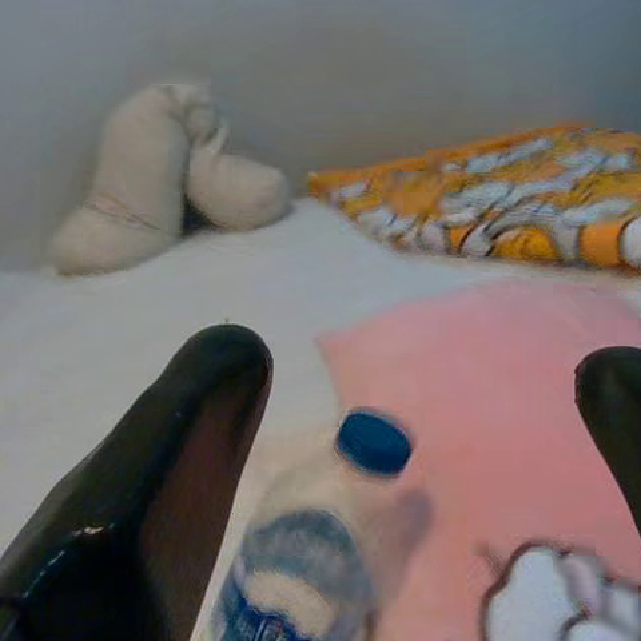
Q1. For a 15 mm opening, is the blue cap at (371, 441) narrow enough?
A1. no

Q2. How far does the blue cap at (371, 441) lie from the point of view of this shot, in millimeters?
A2. 201 mm

Q3. Length of the straight line joining the bottle at (326, 541) and the blue cap at (371, 441), in millimeters?
A3. 57 mm

Q4. Estimate the camera's range to the bottle at (326, 541). In millimeters, please.
A4. 225 mm

